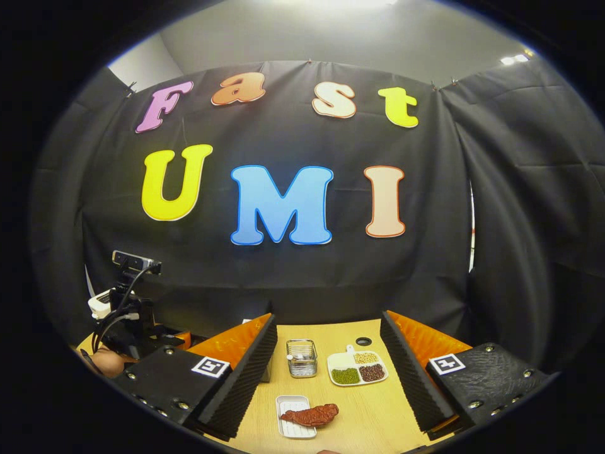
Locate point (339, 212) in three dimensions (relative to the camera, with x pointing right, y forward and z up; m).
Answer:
(0.128, 0.697, 0.059)

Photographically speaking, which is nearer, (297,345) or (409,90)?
(297,345)

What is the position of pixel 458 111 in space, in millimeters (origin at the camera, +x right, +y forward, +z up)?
(777, 644, 699)

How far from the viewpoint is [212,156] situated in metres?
0.65

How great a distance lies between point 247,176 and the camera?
0.66 meters

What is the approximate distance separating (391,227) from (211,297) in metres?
0.74

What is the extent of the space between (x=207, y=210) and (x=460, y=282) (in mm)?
1079

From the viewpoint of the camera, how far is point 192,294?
2.128 feet

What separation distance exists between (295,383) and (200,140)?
931 mm

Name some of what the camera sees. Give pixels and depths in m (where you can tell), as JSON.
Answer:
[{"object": "wooden table", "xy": [362, 416]}, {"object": "small wire basket", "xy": [302, 357]}, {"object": "small white tray", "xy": [293, 425]}, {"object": "dish", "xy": [357, 369], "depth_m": 0.391}]

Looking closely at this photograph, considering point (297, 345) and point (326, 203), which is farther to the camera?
point (326, 203)

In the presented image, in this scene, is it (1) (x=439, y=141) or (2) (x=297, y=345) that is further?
(1) (x=439, y=141)

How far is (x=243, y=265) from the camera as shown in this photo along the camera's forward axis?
26.42 inches

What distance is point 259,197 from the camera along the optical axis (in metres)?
0.67

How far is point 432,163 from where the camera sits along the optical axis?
2.327 feet

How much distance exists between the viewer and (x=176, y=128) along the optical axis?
619 mm

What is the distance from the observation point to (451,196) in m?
0.69

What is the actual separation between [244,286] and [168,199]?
461 mm
